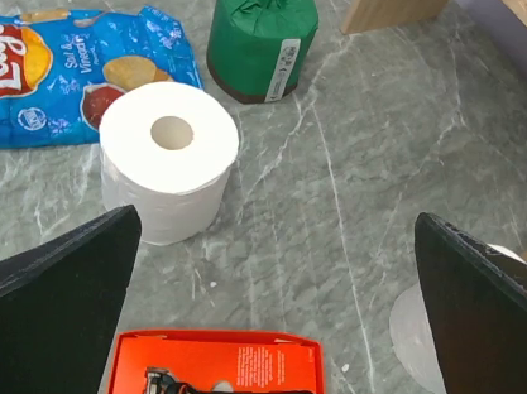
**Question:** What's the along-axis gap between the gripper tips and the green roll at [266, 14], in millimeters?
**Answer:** 359

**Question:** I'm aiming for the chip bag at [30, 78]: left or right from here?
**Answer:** left

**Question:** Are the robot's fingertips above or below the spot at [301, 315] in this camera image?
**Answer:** Above

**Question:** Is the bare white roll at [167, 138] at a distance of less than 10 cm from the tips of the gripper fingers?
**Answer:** No

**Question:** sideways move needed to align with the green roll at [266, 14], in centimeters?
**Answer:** left by 2.8

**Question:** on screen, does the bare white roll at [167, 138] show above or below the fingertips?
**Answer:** Above

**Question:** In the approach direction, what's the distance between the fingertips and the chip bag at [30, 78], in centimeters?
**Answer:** 27.9

